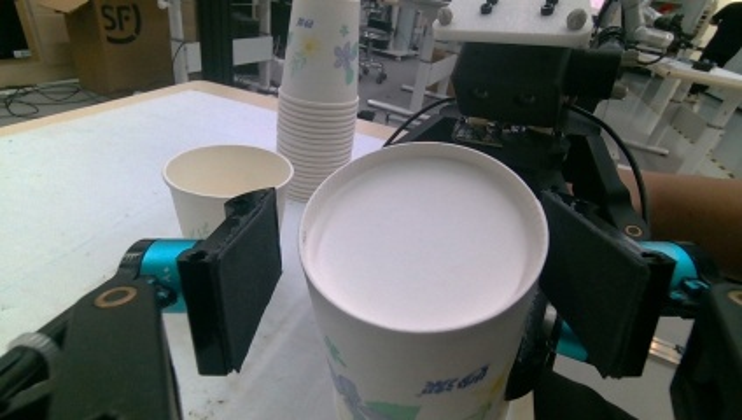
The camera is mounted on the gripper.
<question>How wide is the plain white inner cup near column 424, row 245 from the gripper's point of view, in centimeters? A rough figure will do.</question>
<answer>5 centimeters</answer>
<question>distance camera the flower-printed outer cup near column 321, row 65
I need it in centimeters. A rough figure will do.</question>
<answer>30 centimeters</answer>
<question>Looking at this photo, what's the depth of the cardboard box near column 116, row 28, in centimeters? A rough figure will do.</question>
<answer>203 centimeters</answer>
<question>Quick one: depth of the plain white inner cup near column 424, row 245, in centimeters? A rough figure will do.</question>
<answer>8 centimeters</answer>
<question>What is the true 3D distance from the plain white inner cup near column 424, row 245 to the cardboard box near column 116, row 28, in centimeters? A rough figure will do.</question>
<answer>259 centimeters</answer>
